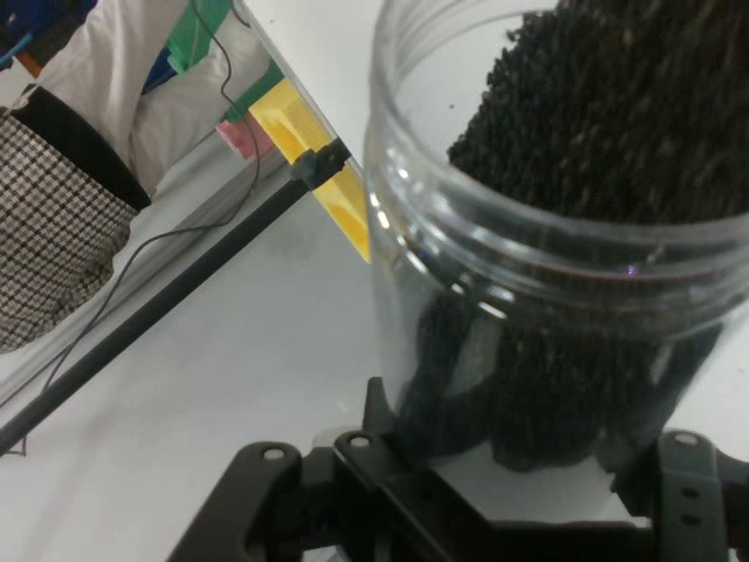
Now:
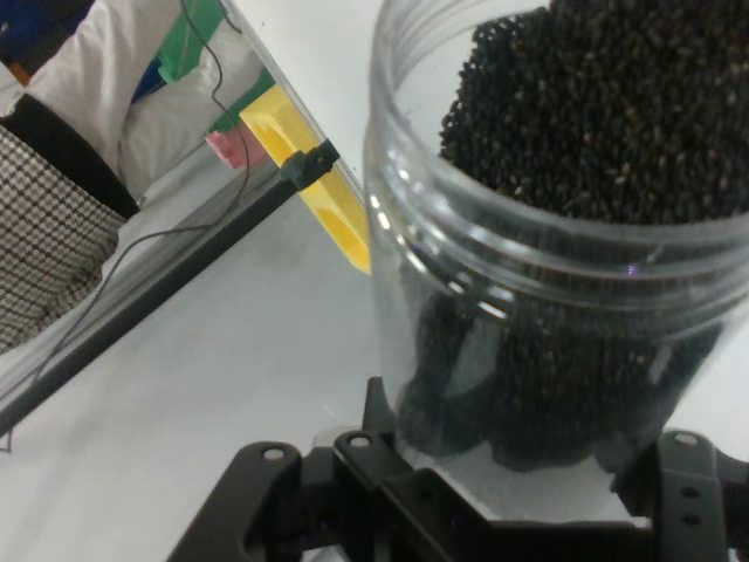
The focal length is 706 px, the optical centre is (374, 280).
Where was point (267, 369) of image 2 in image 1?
[280, 363]
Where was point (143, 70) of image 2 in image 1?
[153, 60]
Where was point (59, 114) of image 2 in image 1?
[69, 107]
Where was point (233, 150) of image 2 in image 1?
[243, 140]
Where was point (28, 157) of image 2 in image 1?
[42, 149]
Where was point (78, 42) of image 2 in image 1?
[88, 33]
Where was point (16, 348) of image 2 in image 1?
[31, 342]
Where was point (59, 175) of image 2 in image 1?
[72, 167]
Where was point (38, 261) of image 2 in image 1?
[53, 255]
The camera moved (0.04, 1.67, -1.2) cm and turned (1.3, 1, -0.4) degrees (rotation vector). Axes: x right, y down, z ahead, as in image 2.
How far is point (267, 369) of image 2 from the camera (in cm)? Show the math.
Same point in image 1: (280, 363)
Lens distortion: small
With the camera's turn undone = (280, 363) rotated by (-1.3, -1, 0.4) degrees = (266, 379)
Parallax in y = 379 - 369 = 10 px
Pixels from centre = 379 - 280 = 99 px
Depth = (focal length · move down - pixels from centre · move ahead) / parallax = (706 · 1.67 - 99 · (-1.2)) / 10 = (1179.02 - (-118.8)) / 10 = 1297.82 / 10 = 129.8 cm
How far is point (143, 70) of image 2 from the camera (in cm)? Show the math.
Same point in image 1: (153, 60)
Lens distortion: small
With the camera's turn undone = (153, 60) rotated by (-1.3, -1, 0.4) degrees = (142, 75)
Parallax in y = 75 - 70 = 5 px, too small to triangulate
Depth by eye ≈ 161.4 cm
